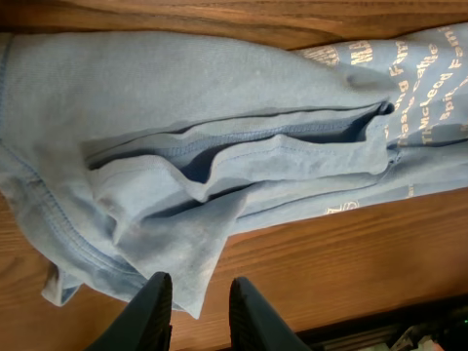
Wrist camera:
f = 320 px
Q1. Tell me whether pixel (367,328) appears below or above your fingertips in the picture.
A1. below

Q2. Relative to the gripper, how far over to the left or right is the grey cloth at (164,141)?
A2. left by 0.8 in

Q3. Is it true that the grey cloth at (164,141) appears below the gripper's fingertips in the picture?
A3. no

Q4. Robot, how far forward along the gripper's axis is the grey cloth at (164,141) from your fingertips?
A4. around 3.6 in

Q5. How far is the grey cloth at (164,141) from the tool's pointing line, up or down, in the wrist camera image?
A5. up by 0.5 in

